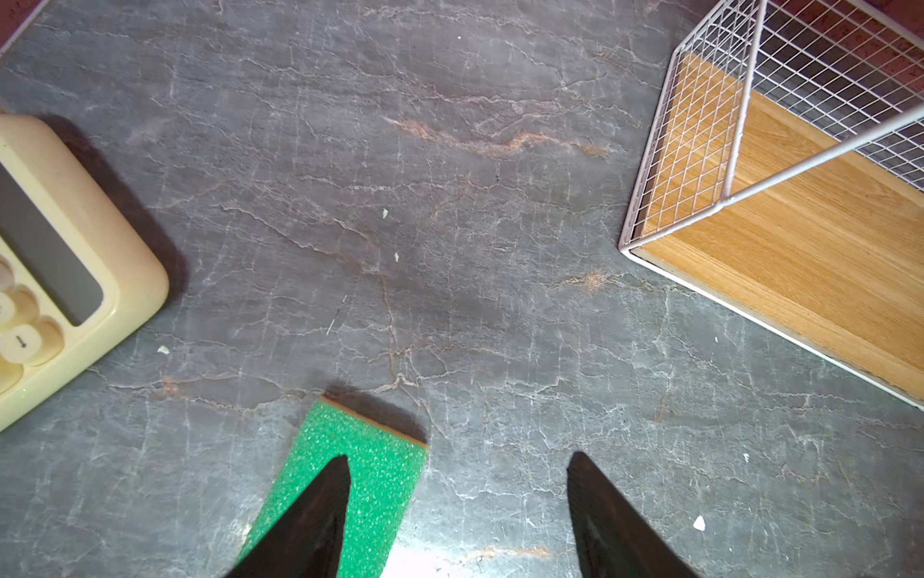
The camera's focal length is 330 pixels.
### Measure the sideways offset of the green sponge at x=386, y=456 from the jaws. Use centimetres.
left 3.7

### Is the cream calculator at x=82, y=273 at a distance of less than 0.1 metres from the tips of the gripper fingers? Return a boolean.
False

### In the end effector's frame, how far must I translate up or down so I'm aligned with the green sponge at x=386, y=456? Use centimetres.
down 6.6

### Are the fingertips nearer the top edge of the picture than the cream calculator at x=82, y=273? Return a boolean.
False

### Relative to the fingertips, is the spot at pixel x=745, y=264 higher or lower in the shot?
Higher

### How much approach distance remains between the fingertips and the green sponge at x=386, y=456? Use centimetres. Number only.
5.7

